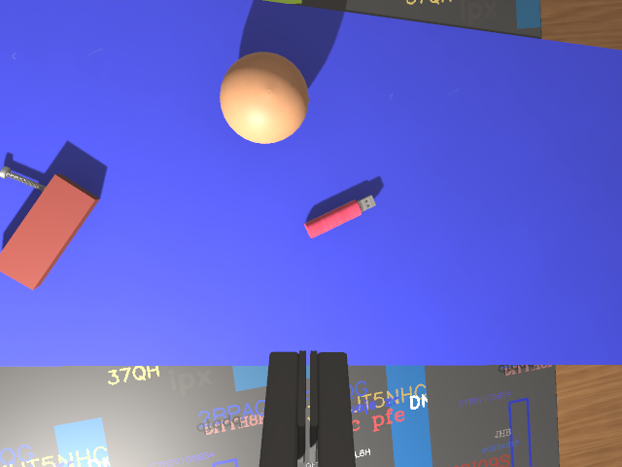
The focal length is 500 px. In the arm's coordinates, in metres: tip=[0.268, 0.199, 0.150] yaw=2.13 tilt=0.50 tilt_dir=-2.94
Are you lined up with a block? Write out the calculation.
Block: at (47, 232)
Where the gripper would land: (247, 241)
Gap right in the image ~ -0.128 m
Gap up in the image ~ 0.010 m
Image right, in the arm's axes = (cos(yaw), sin(yaw)) = (cos(2.13), sin(2.13)) = (-0.531, 0.848)
Image up, in the arm's axes = (-sin(yaw), cos(yaw)) = (-0.848, -0.531)
Move = gap right * image right + gap up * image up = -0.128 * (-0.531, 0.848) + 0.010 * (-0.848, -0.531) = (0.059, -0.114) m
New position = tip + move = (0.268, 0.199) + (0.059, -0.114) = (0.327, 0.085) m
Length of the move = sqrt(0.059**2 + (-0.114)**2) = 0.128 m
Lined up (within 0.02 m)? 0.128 >= 0.02, so no
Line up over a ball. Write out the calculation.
Ball: at (263, 97)
Where the gripper would land: (247, 241)
Gap right in the image ~ 0.007 m
Gap up in the image ~ 0.092 m
Image right, in the arm's axes = (cos(yaw), sin(yaw)) = (cos(2.13), sin(2.13)) = (-0.531, 0.848)
Image up, in the arm's axes = (-sin(yaw), cos(yaw)) = (-0.848, -0.531)
Move = gap right * image right + gap up * image up = 0.007 * (-0.531, 0.848) + 0.092 * (-0.848, -0.531) = (-0.082, -0.043) m
New position = tip + move = (0.268, 0.199) + (-0.082, -0.043) = (0.186, 0.156) m
Length of the move = sqrt((-0.082)**2 + (-0.043)**2) = 0.093 m
Already lined up (within 0.02 m)? 0.093 >= 0.02, so no
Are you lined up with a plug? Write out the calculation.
Plug: at (338, 216)
Where the gripper would land: (247, 241)
Gap right in the image ~ 0.065 m
Gap up in the image ~ 0.019 m
Image right, in the arm's axes = (cos(yaw), sin(yaw)) = (cos(2.13), sin(2.13)) = (-0.531, 0.848)
Image up, in the arm's axes = (-sin(yaw), cos(yaw)) = (-0.848, -0.531)
Move = gap right * image right + gap up * image up = 0.065 * (-0.531, 0.848) + 0.019 * (-0.848, -0.531) = (-0.051, 0.045) m
New position = tip + move = (0.268, 0.199) + (-0.051, 0.045) = (0.217, 0.244) m
Length of the move = sqrt((-0.051)**2 + 0.045**2) = 0.068 m
Lined up (within 0.02 m)? 0.068 >= 0.02, so no
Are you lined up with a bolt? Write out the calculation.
Bolt: at (8, 173)
Where the gripper would land: (247, 241)
Gap right in the image ~ -0.151 m
Gap up in the image ~ 0.047 m
Image right, in the arm's axes = (cos(yaw), sin(yaw)) = (cos(2.13), sin(2.13)) = (-0.531, 0.848)
Image up, in the arm's axes = (-sin(yaw), cos(yaw)) = (-0.848, -0.531)
Move = gap right * image right + gap up * image up = -0.151 * (-0.531, 0.848) + 0.047 * (-0.848, -0.531) = (0.040, -0.153) m
New position = tip + move = (0.268, 0.199) + (0.040, -0.153) = (0.308, 0.046) m
Length of the move = sqrt(0.040**2 + (-0.153)**2) = 0.158 m
Lined up (within 0.02 m)? 0.158 >= 0.02, so no
